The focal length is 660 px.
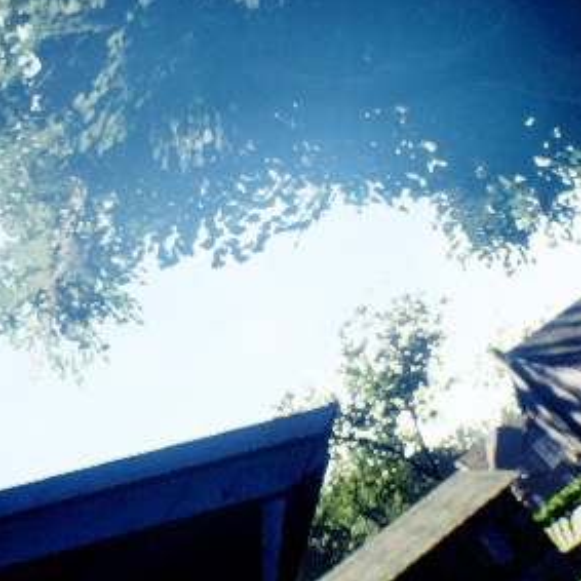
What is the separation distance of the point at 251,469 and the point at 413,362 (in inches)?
2307

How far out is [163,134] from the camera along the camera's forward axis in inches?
627

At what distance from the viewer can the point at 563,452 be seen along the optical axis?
53.2 metres

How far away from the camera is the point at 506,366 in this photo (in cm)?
5205

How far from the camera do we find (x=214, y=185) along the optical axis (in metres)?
21.7

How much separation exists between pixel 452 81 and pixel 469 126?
6.53 m

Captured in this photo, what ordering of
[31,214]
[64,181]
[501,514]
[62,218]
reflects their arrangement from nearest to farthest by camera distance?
[31,214], [62,218], [64,181], [501,514]

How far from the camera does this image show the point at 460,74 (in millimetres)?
20301

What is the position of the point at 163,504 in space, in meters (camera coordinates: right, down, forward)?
(-0.43, 0.69, 2.21)

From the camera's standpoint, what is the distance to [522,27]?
1893 centimetres

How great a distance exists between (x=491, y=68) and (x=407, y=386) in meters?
39.2

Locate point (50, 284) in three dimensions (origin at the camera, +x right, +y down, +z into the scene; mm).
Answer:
(-8594, -286, 22708)

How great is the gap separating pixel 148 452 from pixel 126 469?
0.09 metres

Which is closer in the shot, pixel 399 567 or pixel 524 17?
pixel 524 17

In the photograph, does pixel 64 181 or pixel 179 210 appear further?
pixel 179 210

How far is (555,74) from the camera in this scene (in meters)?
20.4

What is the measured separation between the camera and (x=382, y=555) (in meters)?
36.4

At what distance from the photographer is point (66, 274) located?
71.4ft

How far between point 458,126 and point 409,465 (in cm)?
3926

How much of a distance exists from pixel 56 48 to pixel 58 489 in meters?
19.1

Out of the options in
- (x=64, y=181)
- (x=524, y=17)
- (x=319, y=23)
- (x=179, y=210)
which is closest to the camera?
(x=524, y=17)

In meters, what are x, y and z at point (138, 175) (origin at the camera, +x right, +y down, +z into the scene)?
(-5.62, -4.28, 23.30)

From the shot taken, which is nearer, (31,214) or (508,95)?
(31,214)
